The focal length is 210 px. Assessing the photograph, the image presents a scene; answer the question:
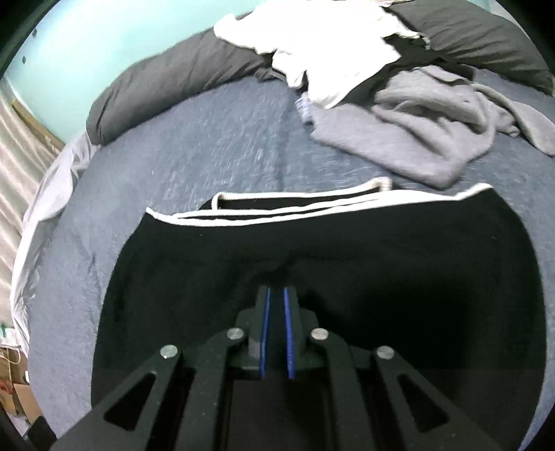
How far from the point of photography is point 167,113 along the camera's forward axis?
475 millimetres

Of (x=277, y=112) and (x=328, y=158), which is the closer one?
(x=328, y=158)

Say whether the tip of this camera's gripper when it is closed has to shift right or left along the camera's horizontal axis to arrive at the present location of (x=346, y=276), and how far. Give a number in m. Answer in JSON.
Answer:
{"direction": "right", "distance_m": 0.046}

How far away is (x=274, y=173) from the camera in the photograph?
0.230 meters

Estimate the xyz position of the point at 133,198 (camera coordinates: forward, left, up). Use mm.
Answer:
(315, 257, 70)

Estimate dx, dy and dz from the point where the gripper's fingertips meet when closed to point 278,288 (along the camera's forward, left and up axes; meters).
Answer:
(0.022, 0.000, 0.000)

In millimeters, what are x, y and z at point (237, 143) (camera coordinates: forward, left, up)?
(283, 57, 136)

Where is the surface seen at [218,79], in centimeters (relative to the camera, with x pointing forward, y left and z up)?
(41.5, 14.8, 40.0)

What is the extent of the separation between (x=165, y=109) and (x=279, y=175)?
534 mm

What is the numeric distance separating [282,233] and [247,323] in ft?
0.300

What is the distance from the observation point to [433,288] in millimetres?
109

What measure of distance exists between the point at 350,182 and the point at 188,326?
0.197 metres

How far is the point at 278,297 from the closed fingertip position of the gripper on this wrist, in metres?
0.018

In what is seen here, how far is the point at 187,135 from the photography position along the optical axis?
0.351 m

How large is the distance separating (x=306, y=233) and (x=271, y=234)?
2.9 centimetres

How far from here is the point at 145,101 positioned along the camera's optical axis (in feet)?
1.505

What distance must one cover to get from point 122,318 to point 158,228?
11.2cm

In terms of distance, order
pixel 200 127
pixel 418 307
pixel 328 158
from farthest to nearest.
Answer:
1. pixel 200 127
2. pixel 328 158
3. pixel 418 307

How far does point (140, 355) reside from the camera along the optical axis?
156mm

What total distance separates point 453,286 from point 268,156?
23.5cm

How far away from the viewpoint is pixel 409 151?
0.542 ft

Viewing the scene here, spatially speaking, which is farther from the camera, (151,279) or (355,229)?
(151,279)

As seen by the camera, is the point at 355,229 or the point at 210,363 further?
the point at 355,229

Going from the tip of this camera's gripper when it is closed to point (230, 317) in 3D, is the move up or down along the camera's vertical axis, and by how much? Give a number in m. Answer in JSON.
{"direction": "down", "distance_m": 0.025}

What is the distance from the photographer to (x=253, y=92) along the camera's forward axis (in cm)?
35.9

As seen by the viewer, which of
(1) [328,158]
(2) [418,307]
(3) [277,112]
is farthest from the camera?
(3) [277,112]

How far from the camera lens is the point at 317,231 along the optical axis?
0.161m
